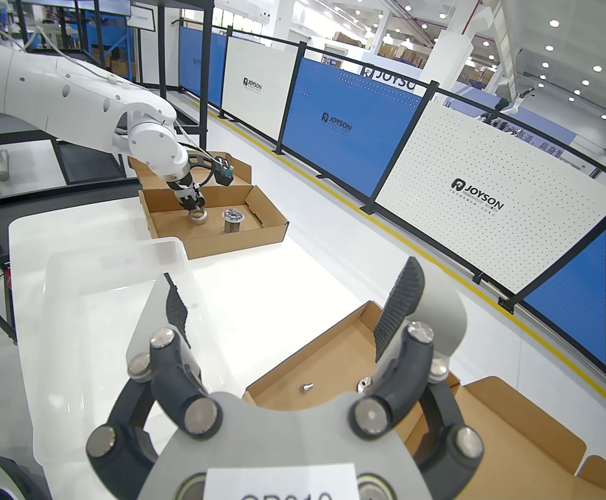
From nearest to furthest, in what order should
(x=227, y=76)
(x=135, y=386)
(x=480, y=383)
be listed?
(x=135, y=386), (x=480, y=383), (x=227, y=76)

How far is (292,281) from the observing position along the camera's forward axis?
1.707ft

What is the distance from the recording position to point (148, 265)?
43.2 centimetres

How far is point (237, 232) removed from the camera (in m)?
0.524

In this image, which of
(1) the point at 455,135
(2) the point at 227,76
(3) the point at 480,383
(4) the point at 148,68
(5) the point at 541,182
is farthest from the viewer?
(4) the point at 148,68

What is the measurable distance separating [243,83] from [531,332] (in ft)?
10.869

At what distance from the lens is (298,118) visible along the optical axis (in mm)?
2188

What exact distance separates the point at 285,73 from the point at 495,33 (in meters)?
2.777

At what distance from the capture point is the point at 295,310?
0.465m

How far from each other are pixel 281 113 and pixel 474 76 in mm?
3859

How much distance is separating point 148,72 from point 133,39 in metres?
0.543

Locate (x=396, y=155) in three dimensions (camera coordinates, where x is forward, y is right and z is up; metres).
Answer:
(1.717, 0.736, 0.696)

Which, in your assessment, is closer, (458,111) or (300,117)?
(458,111)

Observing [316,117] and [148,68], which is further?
[148,68]

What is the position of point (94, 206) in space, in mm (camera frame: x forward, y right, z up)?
(536, -499, 99)

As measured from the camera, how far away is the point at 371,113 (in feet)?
5.761

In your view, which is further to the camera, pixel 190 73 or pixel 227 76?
pixel 190 73

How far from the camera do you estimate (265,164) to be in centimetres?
218.8

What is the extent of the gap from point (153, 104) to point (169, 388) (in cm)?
42.7

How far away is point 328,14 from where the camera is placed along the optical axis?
3.988 metres

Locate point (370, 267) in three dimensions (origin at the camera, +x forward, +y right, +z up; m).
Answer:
(1.455, 0.449, -0.139)

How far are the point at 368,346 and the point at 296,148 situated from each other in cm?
222.4

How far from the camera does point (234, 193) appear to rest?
0.684 meters
